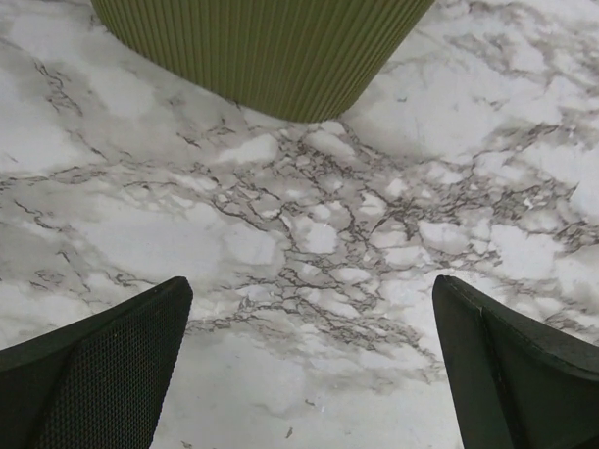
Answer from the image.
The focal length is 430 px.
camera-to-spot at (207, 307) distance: 25.1 cm
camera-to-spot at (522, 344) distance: 8.2 cm
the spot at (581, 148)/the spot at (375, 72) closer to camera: The spot at (375, 72)
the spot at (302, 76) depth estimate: 24.3 cm
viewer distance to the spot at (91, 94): 27.2 cm
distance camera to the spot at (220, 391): 23.9 cm
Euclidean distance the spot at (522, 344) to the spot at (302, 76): 19.8 cm
